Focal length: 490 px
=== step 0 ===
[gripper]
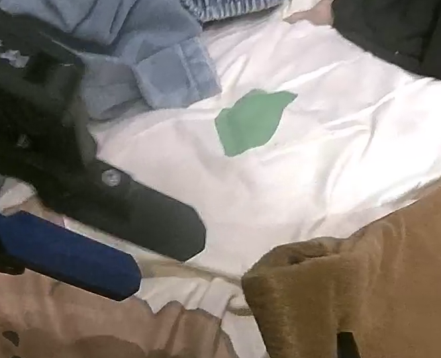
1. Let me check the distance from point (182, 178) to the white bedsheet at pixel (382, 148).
Around 12.3 cm, point to point.
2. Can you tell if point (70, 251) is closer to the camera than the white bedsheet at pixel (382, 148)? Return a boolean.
true
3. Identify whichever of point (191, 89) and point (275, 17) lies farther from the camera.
I'd go with point (275, 17).
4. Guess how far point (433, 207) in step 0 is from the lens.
That's 26.2 cm.
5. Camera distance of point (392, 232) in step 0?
Around 25.3 cm.
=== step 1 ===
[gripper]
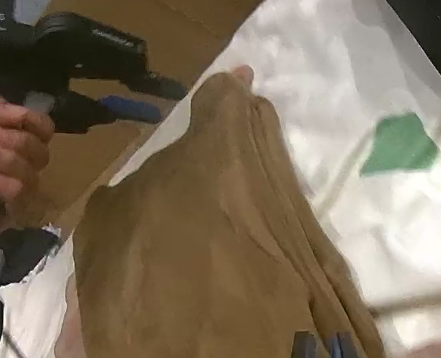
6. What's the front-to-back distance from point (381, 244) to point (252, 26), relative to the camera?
Point (252, 26) sits 26.9 cm further back.
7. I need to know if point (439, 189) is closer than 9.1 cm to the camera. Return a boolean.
false
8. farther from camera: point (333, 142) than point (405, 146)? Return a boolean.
true
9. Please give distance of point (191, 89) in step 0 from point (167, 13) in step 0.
About 6.3 cm.
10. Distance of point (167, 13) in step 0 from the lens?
Looks like 35.6 cm.
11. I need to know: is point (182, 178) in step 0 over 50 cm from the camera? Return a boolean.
false
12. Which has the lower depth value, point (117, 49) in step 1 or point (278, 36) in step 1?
It's point (117, 49) in step 1.
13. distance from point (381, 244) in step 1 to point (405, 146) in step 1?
Just about 6.0 cm.
